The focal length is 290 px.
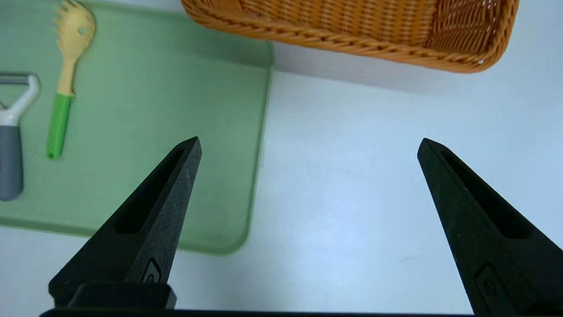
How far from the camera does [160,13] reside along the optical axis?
331 millimetres

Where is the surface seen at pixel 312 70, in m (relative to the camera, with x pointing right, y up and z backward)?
(0.034, 0.108, -0.343)

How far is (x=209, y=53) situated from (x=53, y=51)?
18.2 centimetres

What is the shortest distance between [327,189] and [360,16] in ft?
0.687

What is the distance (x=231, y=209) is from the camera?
1.138 ft

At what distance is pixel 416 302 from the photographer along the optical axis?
36.0 cm

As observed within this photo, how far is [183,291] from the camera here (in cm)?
35.0

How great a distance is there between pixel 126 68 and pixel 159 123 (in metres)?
0.075

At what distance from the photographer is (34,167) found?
1.102 feet

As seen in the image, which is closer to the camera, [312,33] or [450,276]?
[312,33]

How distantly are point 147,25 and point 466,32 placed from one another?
1.147 ft

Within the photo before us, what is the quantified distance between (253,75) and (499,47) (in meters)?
0.247

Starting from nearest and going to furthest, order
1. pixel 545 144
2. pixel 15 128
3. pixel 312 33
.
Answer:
pixel 312 33
pixel 15 128
pixel 545 144

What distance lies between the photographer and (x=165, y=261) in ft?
0.273

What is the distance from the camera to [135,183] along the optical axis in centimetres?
34.1

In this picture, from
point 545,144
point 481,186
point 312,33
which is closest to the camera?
point 481,186

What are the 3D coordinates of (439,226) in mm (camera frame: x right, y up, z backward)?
(195, -83, -356)

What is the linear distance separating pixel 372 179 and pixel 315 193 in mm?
72

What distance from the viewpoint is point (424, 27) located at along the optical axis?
0.337 m

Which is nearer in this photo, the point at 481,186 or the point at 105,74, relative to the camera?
the point at 481,186

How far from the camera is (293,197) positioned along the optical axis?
349 mm

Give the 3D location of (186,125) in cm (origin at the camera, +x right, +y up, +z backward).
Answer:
(-11.6, 4.1, -34.0)
